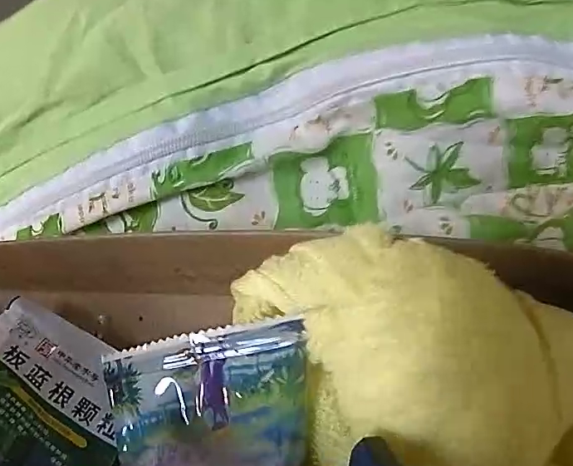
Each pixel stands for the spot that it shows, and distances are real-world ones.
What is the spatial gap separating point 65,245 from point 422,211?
129 mm

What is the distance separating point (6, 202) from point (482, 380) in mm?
238

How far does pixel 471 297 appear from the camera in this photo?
0.117 metres

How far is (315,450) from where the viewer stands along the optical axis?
133 millimetres

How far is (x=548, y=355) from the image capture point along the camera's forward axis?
115 mm

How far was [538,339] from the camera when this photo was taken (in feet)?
0.389

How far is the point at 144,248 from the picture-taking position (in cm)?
16.4

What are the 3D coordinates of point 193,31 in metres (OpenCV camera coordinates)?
(-0.037, -0.088, 0.208)

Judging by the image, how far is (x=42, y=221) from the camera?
0.225 m

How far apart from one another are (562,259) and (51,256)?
17.1 cm

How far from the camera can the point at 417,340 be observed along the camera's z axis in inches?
4.48

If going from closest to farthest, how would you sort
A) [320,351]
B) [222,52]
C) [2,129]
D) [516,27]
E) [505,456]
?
[505,456], [320,351], [516,27], [222,52], [2,129]

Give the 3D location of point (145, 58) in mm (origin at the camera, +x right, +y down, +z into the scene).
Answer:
(-59, -78, 212)

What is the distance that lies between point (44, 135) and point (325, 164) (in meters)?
0.138

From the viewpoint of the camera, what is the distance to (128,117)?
21.3 cm

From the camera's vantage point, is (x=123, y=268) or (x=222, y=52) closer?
(x=123, y=268)

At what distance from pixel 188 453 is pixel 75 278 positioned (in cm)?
8.4

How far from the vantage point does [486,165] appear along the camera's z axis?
180mm

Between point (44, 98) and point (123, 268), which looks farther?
point (44, 98)

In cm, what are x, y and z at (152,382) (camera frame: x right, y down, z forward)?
(-4.1, 4.6, 14.9)

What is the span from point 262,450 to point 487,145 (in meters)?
0.129

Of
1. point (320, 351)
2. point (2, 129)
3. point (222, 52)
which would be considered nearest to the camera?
point (320, 351)

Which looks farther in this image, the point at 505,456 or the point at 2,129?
the point at 2,129
